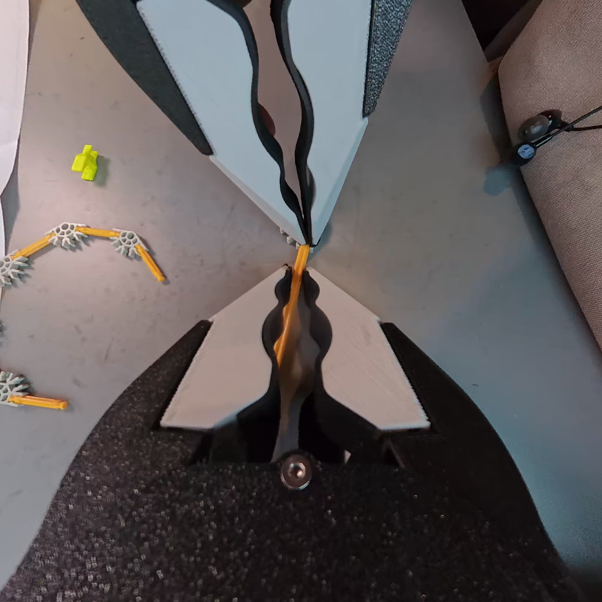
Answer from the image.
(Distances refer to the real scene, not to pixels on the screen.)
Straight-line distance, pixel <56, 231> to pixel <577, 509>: 12.0 inches.
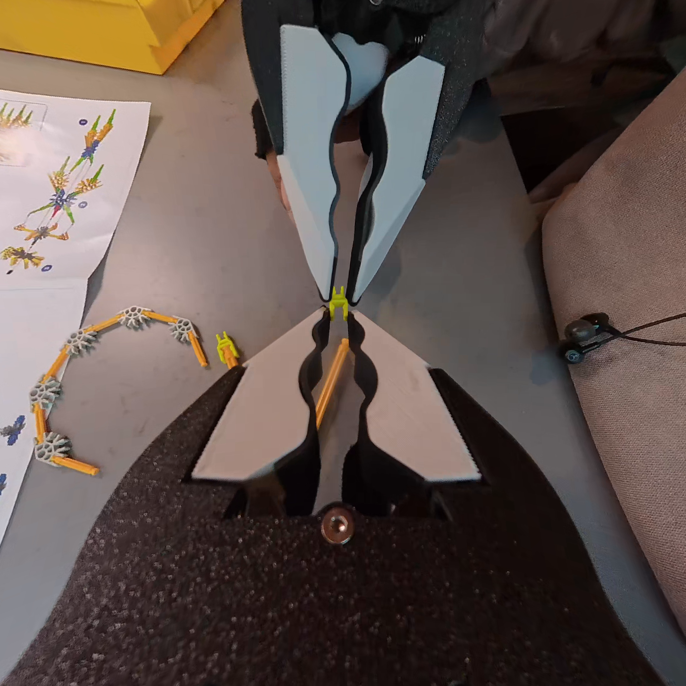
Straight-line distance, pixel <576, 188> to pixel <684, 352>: 4.3 inches.
